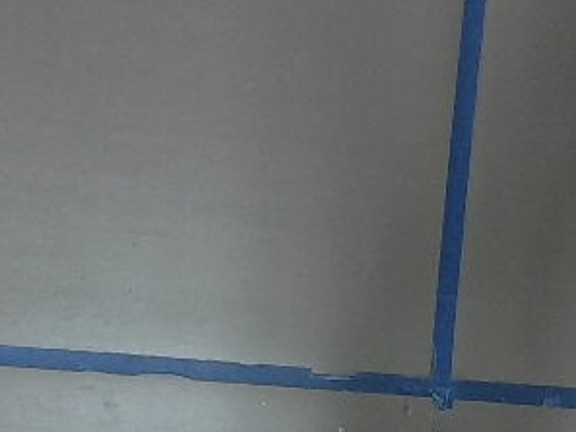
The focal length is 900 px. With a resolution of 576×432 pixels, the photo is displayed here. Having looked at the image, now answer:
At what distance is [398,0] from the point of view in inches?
16.69

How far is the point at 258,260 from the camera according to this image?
0.43 metres

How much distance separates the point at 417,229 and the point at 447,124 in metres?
0.05

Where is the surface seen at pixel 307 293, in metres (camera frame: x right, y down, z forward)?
(0.009, 0.037, 0.425)

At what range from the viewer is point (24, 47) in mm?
429

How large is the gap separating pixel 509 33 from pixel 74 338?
24.8cm

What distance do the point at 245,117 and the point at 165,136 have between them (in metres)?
0.04

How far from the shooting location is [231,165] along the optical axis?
426 mm

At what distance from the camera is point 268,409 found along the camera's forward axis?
42.5cm

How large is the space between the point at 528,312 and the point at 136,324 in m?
0.19

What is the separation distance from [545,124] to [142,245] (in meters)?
0.20

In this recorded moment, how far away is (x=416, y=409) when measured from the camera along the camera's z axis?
1.389ft

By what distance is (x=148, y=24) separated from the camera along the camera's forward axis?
0.43 metres

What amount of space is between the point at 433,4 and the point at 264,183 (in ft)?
0.37

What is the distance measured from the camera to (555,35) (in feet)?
1.38

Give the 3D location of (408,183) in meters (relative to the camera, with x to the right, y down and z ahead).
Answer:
(0.056, -0.015, 0.424)

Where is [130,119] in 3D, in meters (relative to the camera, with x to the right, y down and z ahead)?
(-0.073, -0.045, 0.427)

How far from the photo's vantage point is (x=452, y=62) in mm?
423
